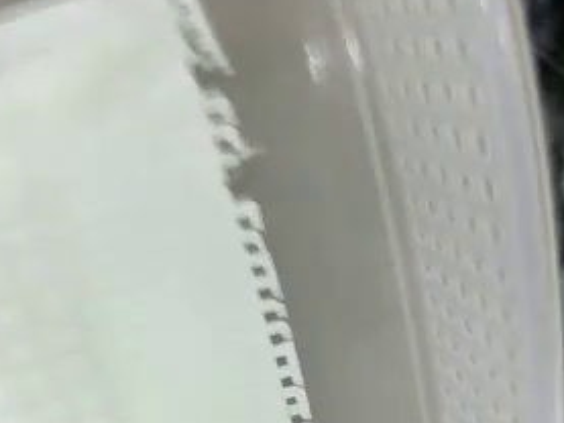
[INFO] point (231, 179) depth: 0.23 metres
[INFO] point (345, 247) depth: 0.25 metres
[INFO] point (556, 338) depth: 0.18 metres
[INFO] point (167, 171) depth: 0.22 metres
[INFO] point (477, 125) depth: 0.19 metres
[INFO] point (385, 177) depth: 0.24 metres
